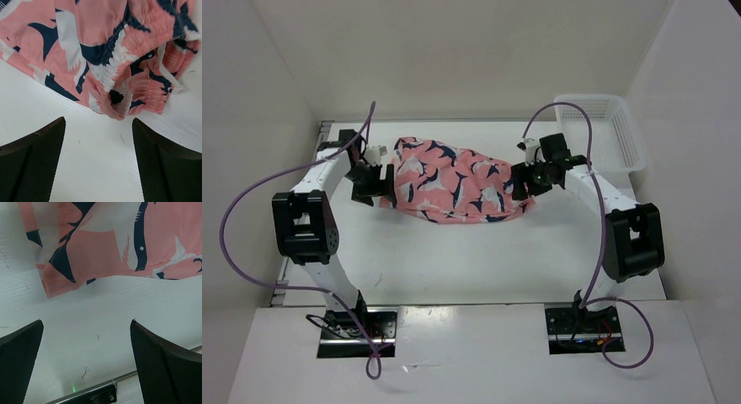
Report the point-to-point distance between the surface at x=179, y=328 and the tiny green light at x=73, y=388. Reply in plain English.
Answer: The distance separating the surface at x=179, y=328 and the tiny green light at x=73, y=388 is roughly 0.268 meters.
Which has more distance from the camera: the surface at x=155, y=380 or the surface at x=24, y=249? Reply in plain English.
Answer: Depth comparison of the surface at x=24, y=249 and the surface at x=155, y=380: the farther is the surface at x=24, y=249.
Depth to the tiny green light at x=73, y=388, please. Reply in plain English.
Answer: The photo places the tiny green light at x=73, y=388 at a depth of 0.360 meters.
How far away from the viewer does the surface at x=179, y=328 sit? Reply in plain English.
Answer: In camera coordinates, the surface at x=179, y=328 has a depth of 0.363 meters.
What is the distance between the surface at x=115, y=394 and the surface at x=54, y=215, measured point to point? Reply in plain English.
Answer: The direct distance between the surface at x=115, y=394 and the surface at x=54, y=215 works out to 0.440 meters.
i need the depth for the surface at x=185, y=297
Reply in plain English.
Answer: The surface at x=185, y=297 appears at a camera distance of 0.307 meters.
